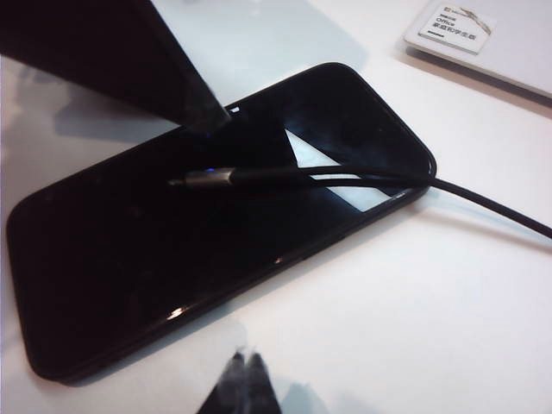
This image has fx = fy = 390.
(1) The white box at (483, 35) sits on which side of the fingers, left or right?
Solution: right
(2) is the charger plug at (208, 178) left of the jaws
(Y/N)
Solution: Y
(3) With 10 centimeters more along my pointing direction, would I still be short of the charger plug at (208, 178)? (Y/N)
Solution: N
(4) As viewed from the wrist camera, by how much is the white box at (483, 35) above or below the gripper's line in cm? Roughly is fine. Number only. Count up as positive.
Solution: +5
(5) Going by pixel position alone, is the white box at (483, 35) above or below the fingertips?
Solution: above
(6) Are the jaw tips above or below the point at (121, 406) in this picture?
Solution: above
